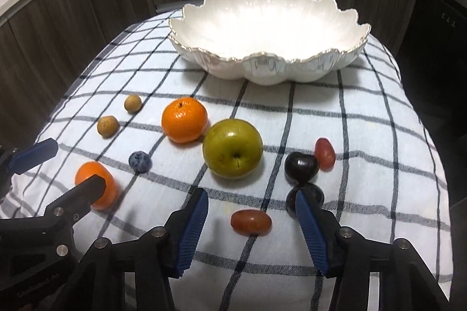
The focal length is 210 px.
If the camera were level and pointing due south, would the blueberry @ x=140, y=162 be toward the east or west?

East

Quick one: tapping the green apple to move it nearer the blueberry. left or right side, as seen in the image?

Right

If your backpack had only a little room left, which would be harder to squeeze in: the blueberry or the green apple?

The green apple

